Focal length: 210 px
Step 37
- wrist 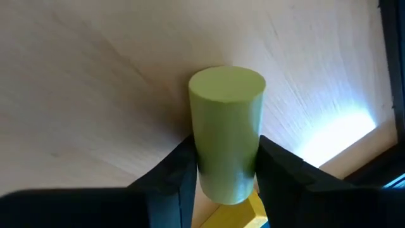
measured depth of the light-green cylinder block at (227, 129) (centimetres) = 7.6
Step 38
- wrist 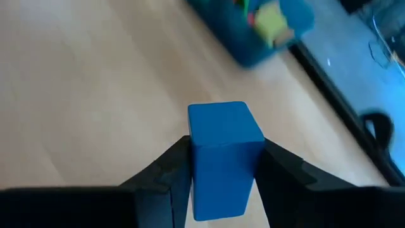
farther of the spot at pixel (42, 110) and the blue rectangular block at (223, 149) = spot at pixel (42, 110)
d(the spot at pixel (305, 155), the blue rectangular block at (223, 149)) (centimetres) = 27.3
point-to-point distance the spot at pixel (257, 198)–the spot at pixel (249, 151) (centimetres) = 20.2
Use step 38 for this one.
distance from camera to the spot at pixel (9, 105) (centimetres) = 20.1
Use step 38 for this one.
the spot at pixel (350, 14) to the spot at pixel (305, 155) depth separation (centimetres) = 197.5
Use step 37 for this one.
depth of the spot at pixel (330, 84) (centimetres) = 11.4
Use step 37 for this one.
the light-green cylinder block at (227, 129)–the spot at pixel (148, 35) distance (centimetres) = 4.6
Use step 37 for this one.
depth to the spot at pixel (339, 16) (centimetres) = 9.2
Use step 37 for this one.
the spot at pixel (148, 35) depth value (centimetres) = 7.7
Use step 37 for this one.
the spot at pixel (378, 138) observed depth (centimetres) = 15.7
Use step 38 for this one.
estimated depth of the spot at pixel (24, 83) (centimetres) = 21.2
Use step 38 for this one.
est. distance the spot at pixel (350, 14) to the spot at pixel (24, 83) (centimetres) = 298.2
